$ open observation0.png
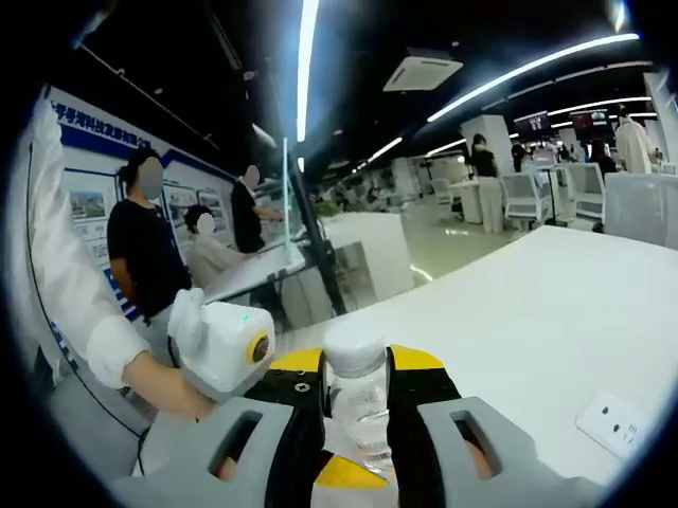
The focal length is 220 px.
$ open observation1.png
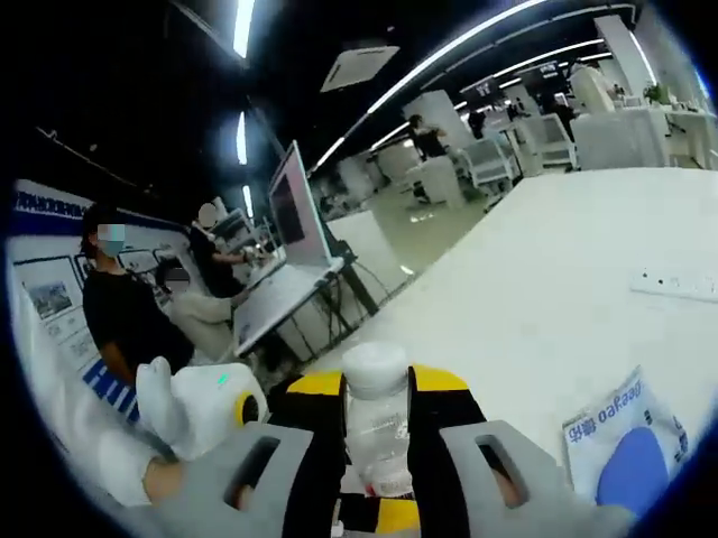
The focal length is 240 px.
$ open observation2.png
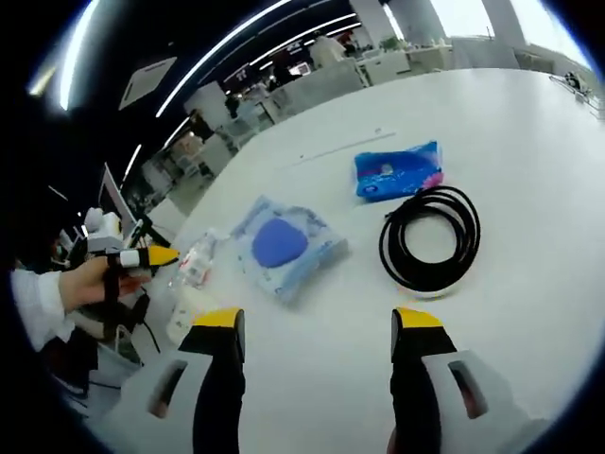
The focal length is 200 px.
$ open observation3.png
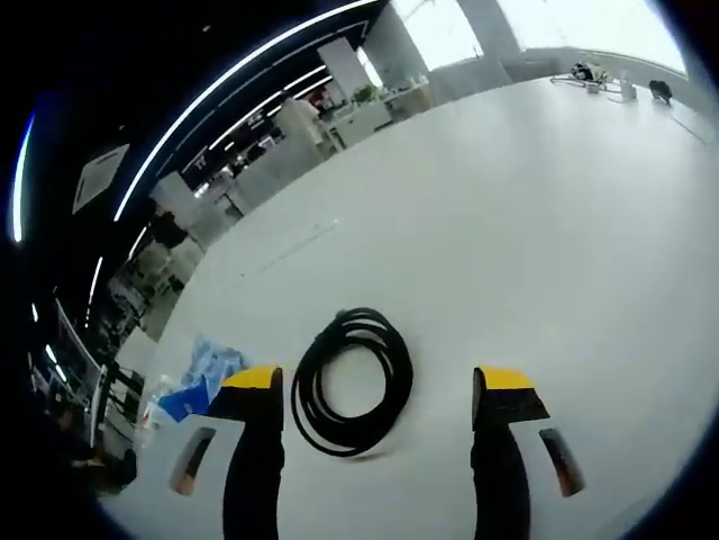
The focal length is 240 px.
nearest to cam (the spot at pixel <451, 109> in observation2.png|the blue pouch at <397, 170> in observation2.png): The blue pouch at <397, 170> in observation2.png
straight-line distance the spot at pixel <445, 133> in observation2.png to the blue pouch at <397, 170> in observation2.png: 0.15 meters
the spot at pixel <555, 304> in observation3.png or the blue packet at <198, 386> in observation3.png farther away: The blue packet at <198, 386> in observation3.png
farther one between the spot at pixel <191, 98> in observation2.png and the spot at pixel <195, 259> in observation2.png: The spot at pixel <191, 98> in observation2.png
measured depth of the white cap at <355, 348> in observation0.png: 0.10 meters
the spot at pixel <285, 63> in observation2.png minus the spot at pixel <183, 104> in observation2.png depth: -1.42 meters
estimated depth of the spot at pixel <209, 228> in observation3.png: 2.40 meters
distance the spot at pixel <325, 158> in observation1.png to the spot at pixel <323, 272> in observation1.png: 5.10 meters
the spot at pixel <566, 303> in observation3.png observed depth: 0.13 meters
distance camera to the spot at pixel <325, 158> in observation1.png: 4.85 meters
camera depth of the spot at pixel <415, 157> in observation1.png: 4.65 meters
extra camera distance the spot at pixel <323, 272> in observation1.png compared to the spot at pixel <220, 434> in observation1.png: 0.33 meters
